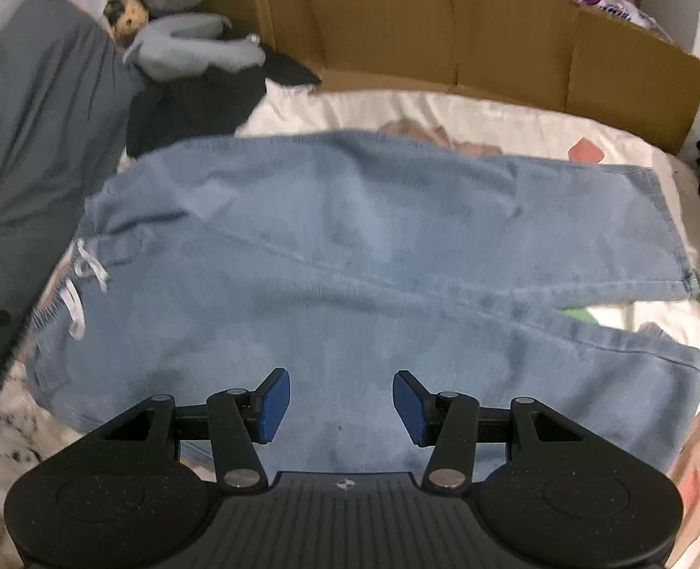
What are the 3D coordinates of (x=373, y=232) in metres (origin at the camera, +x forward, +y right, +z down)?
(0.391, 0.027, -0.058)

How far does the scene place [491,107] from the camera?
0.501m

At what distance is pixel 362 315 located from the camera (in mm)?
338

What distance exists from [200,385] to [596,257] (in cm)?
45.1

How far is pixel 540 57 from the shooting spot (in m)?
0.435

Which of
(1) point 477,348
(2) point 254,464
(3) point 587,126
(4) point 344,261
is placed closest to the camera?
(2) point 254,464

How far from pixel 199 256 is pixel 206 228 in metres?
0.037

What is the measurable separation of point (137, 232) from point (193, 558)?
48.8cm

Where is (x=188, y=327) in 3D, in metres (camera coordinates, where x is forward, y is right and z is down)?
(0.362, -0.180, 0.047)

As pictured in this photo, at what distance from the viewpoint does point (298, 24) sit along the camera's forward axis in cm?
61.4

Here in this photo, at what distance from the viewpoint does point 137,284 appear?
1.315ft

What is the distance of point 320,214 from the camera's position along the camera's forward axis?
1.375 feet

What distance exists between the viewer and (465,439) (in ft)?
0.237

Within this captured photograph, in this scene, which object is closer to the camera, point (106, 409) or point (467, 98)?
point (106, 409)

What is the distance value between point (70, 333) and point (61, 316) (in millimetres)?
35

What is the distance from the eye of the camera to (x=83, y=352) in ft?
1.152

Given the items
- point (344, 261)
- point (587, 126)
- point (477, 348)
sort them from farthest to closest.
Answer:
point (587, 126), point (344, 261), point (477, 348)

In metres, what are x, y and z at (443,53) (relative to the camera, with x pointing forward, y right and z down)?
(0.539, 0.174, -0.435)

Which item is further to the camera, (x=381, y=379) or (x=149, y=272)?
(x=149, y=272)

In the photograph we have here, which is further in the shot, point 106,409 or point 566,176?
point 566,176

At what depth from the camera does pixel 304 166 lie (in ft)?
1.541

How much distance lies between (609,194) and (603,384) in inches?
10.52

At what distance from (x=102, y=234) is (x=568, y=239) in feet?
2.107
